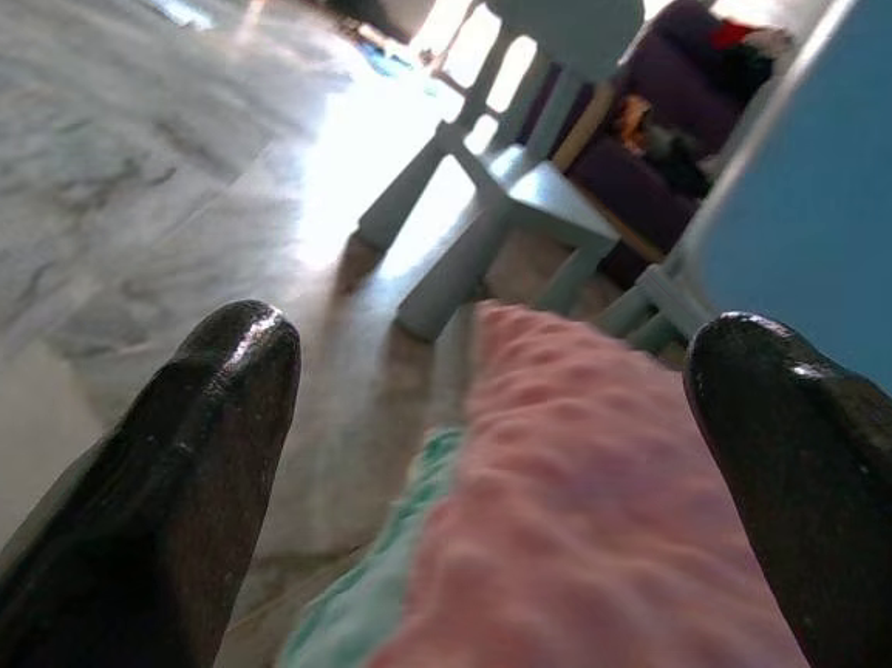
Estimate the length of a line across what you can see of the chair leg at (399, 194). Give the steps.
Physical size ≈ 24.0 cm
Edge pixels: (367, 243), (437, 139)
Size in pixels = √((437 − 367)² + (243 − 139)²) = 125 px
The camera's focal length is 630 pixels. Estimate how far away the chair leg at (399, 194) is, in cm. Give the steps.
Depth = focal length × physical size ÷ size in pixels = 630 × 24.0 ÷ 125 = 121.0 cm
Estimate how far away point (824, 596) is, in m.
0.071
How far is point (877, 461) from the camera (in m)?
0.064
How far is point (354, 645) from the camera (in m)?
0.149
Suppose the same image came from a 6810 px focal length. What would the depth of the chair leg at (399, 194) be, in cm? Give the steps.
Depth = focal length × physical size ÷ size in pixels = 6810 × 24.0 ÷ 125 = 1307.5 cm
